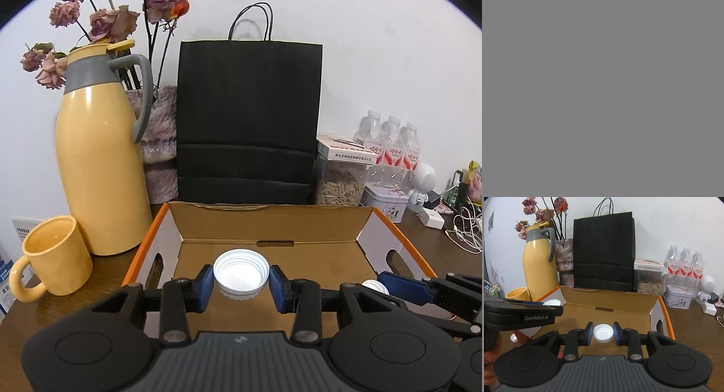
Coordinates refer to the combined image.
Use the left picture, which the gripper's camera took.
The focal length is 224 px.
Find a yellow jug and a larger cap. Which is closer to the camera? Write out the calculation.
Yellow jug: pixel (99, 168), depth: about 24.6 cm
Larger cap: pixel (241, 274), depth: about 15.2 cm
Comparison: 15.2 < 24.6
Closer: larger cap
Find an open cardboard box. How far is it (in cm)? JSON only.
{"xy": [272, 217], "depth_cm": 32.3}
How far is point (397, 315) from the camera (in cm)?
6.0
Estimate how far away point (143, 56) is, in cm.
21.0
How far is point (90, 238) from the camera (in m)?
0.278
